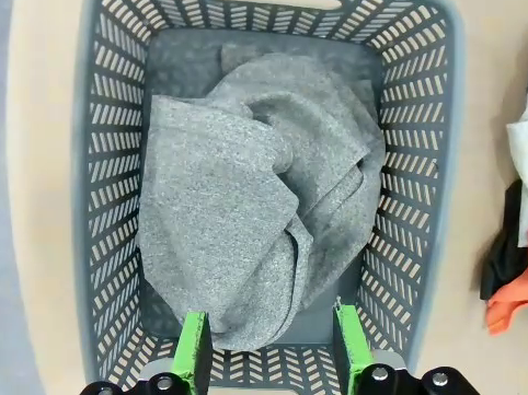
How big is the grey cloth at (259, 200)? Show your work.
Real size ≈ 21.9 cm
Edge pixels: (241, 349), (277, 53)
Apparent size = √((277 - 241)² + (349 - 53)²) = 298 px
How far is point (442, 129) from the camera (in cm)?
22.1
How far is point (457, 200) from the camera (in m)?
0.35
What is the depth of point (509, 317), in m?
0.35
